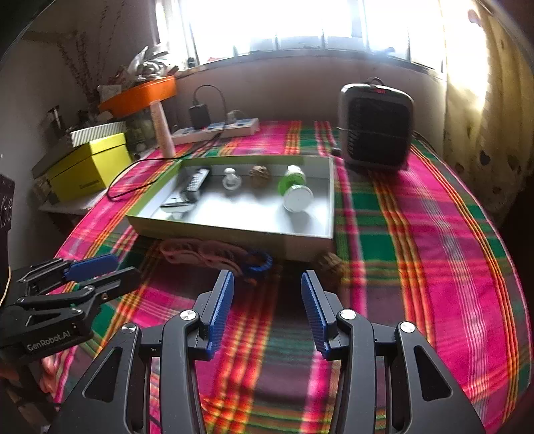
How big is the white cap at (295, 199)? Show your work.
Real span ≈ 3.4 cm
Endpoints: (286, 209), (308, 187)
Apparent span = √((308 − 286)² + (209 − 187)²) = 31 px
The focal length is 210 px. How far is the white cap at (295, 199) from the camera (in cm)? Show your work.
Distance from the camera = focal length × real span ÷ apparent span = 210 × 3.4 ÷ 31 = 23.0 cm
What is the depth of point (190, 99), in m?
0.59
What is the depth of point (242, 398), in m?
0.10
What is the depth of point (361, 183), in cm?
26.6
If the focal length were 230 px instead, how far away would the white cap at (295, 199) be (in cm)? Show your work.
Distance from the camera = focal length × real span ÷ apparent span = 230 × 3.4 ÷ 31 = 25.2 cm
